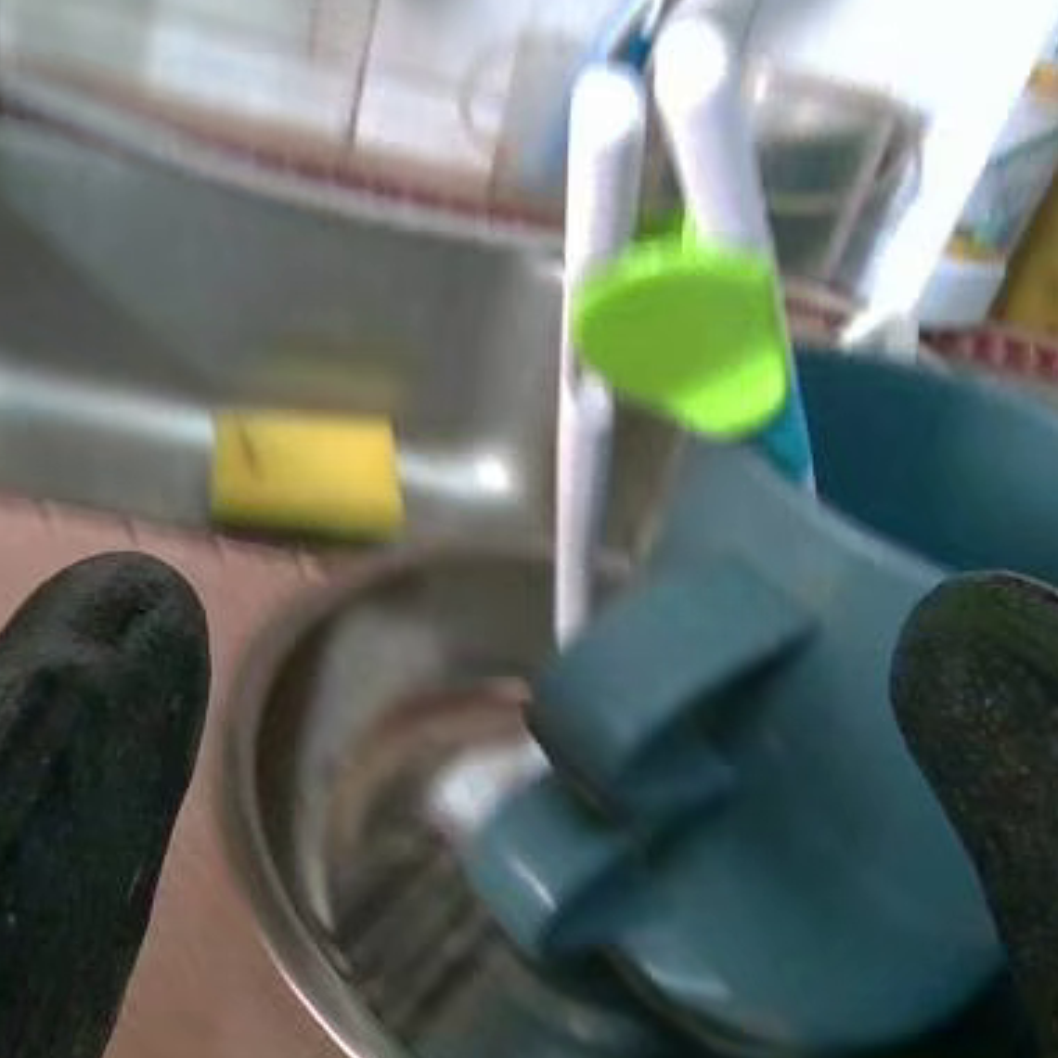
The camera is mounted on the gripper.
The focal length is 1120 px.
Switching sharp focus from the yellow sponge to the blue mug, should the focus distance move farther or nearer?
nearer
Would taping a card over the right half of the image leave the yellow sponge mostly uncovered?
yes
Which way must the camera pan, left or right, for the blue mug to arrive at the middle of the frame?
right
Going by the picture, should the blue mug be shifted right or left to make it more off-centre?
right
